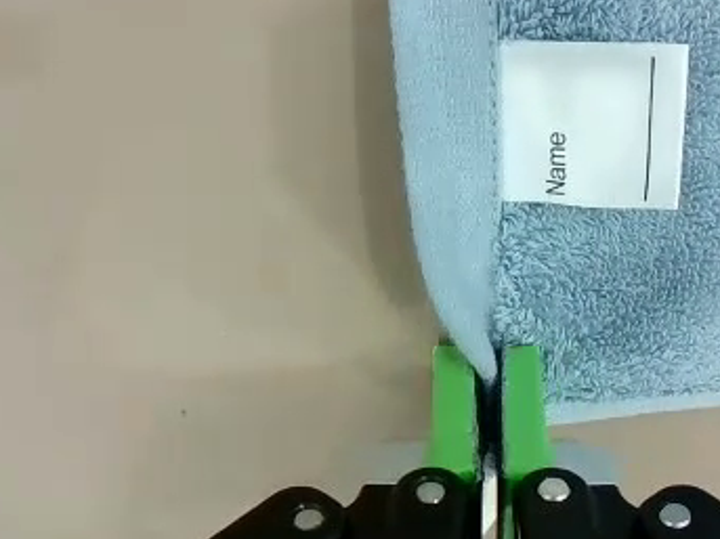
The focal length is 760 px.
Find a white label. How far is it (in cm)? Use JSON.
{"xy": [593, 110], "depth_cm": 13.7}
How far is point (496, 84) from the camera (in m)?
0.134
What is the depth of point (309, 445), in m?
0.165
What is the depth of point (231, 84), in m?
0.132
